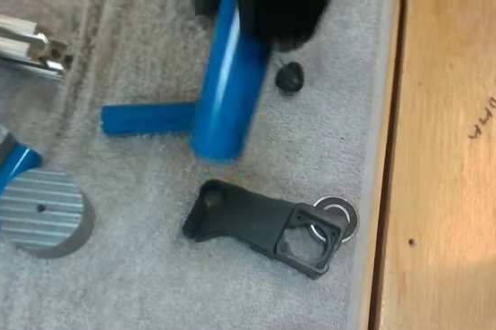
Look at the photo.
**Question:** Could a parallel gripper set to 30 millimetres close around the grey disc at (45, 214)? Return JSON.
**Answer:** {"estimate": false}

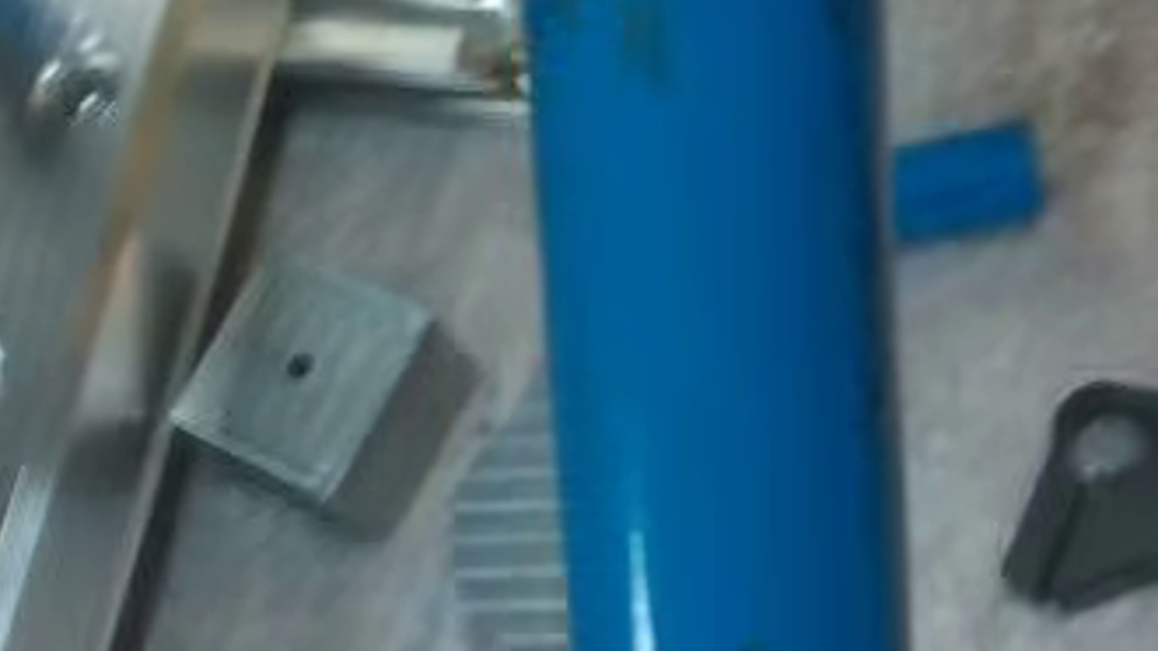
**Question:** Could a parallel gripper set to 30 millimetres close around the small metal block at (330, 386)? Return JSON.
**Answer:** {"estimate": false}

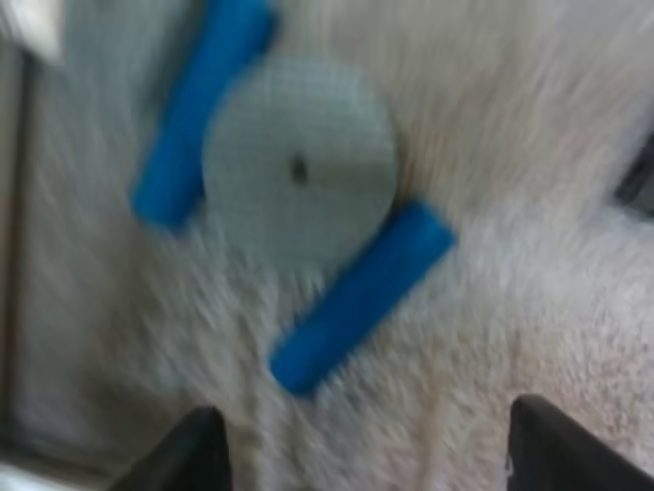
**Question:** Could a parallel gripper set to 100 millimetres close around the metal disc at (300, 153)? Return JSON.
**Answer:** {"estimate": true}

